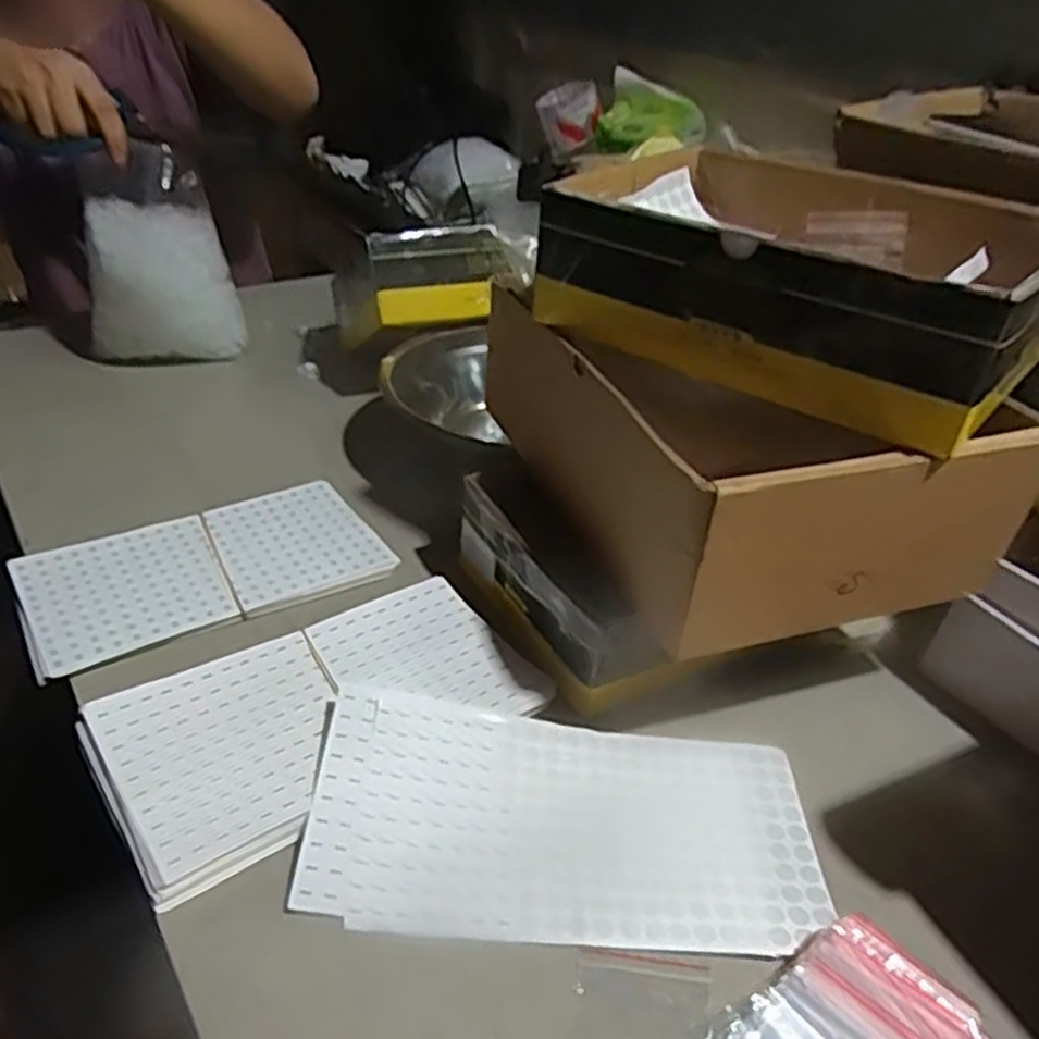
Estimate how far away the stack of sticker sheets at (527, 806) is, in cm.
42.2
